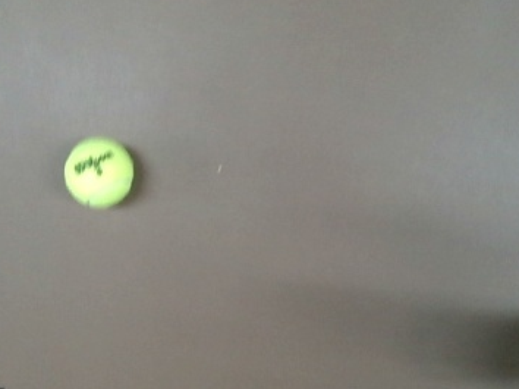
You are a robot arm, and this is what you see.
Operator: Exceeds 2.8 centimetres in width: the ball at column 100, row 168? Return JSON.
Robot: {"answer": true}
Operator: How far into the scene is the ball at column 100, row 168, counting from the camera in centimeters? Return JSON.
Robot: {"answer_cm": 55.7}
